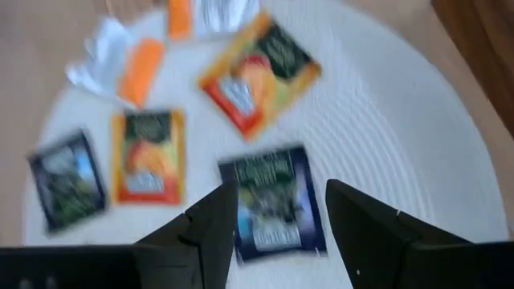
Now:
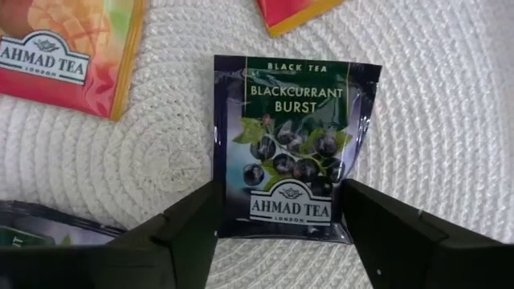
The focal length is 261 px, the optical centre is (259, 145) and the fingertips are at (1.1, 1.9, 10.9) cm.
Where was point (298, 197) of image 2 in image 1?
[279, 229]
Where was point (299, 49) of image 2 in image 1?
[264, 143]
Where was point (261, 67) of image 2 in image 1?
[244, 160]
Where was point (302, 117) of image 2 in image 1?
[272, 183]
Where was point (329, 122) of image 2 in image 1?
[287, 182]
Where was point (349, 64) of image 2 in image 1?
[288, 149]
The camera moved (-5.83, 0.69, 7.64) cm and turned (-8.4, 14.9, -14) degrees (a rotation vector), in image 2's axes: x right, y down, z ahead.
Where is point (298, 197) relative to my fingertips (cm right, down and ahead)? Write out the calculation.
In image 1: (279, 229)
Lens distortion: small
Without the rotation = (279, 229) rotated by (8.4, -14.9, 14) degrees = (195, 184)
Shift in x = 195 - 298 = -103 px
Pixels from centre = 195 - 259 = -64 px
Depth = (focal length * move right - pixels from centre * move ahead) / shift = (261 * (-5.83) - (-64) * 7.64) / (-103) = (-1521.63 - (-488.96)) / (-103) = -1032.67 / (-103) = 10.0 cm
Right of the camera = (x - centre x) * depth / focal length = (298 - 259) * 10.0 / 261 = 1.5 cm
Down from the camera = (y - centre y) * depth / focal length = (197 - 145) * 10.0 / 261 = 2.0 cm
From the fingertips = (right, down, depth) - fingertips = (1.5, 2.0, 10.0) - (1.1, 1.9, 10.9) = (0.4, 0.1, -0.9) cm
Between the fingers? yes
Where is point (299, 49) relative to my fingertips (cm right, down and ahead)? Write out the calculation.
In image 1: (264, 143)
Lens distortion: small
Without the rotation = (264, 143) rotated by (8.4, -14.9, 14) degrees = (200, 97)
Shift in x = 200 - 299 = -99 px
Pixels from centre = 200 - 259 = -59 px
Depth = (focal length * move right - pixels from centre * move ahead) / shift = (261 * (-5.83) - (-59) * 7.64) / (-99) = (-1521.63 - (-450.76)) / (-99) = -1070.87 / (-99) = 10.8 cm
Right of the camera = (x - centre x) * depth / focal length = (299 - 259) * 10.8 / 261 = 1.7 cm
Down from the camera = (y - centre y) * depth / focal length = (49 - 145) * 10.8 / 261 = -4.0 cm
From the fingertips = (right, down, depth) - fingertips = (1.7, -4.0, 10.8) - (1.1, 1.9, 10.9) = (0.6, -5.9, -0.1) cm
Between the fingers? no
